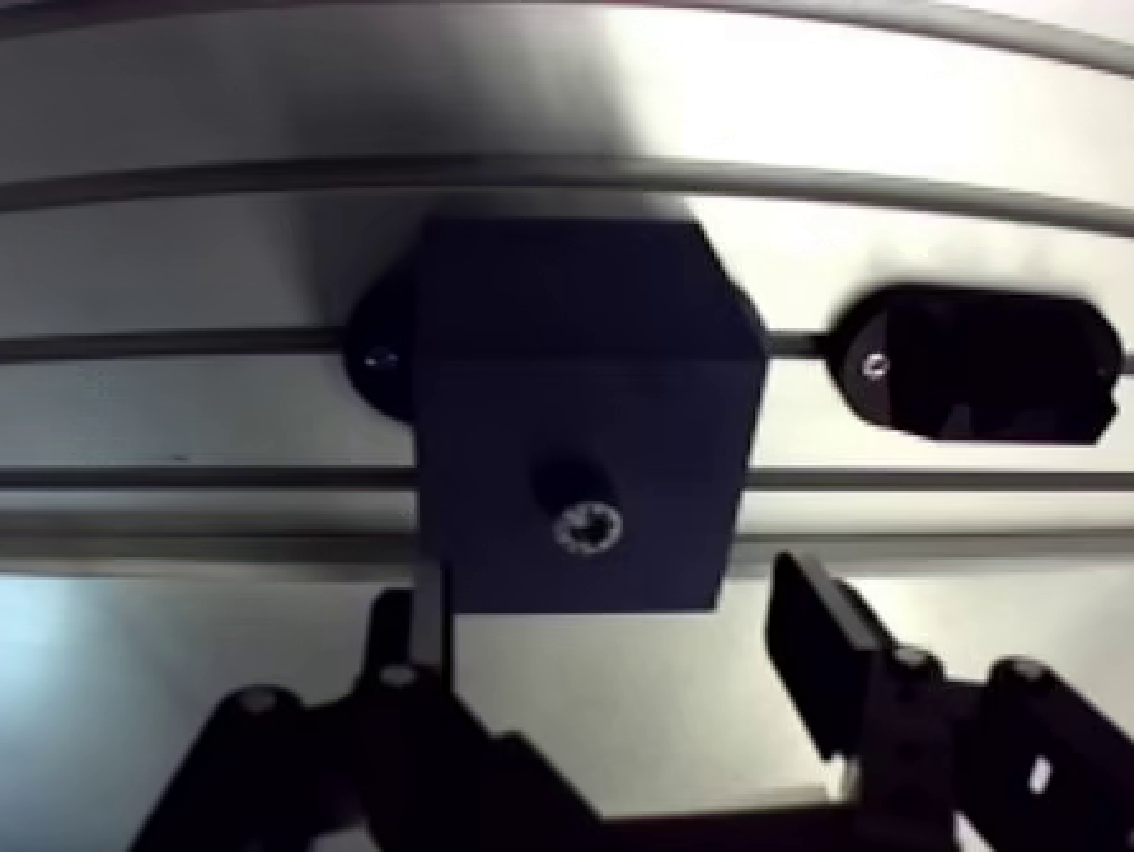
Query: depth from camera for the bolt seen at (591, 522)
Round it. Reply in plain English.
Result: In this image, the depth of the bolt seen at (591, 522) is roughly 22 cm.
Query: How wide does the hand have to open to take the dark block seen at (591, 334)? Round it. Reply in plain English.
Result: The dark block seen at (591, 334) measures 7 cm across.
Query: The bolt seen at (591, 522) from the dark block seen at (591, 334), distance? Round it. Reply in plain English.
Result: The actual distance between the bolt seen at (591, 522) and the dark block seen at (591, 334) is close to 4 cm.
